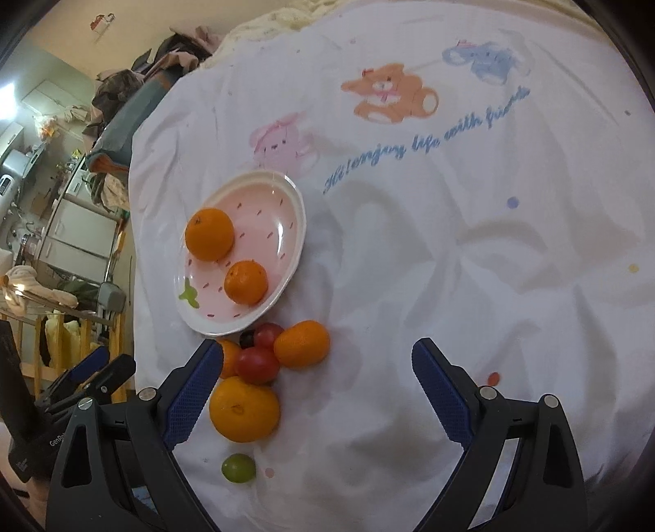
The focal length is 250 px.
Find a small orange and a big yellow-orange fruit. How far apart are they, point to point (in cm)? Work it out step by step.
Small orange: at (246, 282), depth ≈ 22.6 cm
Big yellow-orange fruit: at (245, 408), depth ≈ 17.6 cm
Difference across the image ≈ 10.0 cm
Depth difference = 22.6 - 17.6 = 5.0 cm
Total distance = √(difference across the image² + depth difference²) = √(10.0² + 5.0²) = 11.2 cm
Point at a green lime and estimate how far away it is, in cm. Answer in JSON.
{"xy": [238, 469], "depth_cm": 16.9}
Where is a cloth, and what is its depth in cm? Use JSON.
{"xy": [450, 245], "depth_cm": 17.7}
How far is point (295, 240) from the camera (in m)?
0.244
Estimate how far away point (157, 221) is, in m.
0.373
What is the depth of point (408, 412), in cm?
13.9
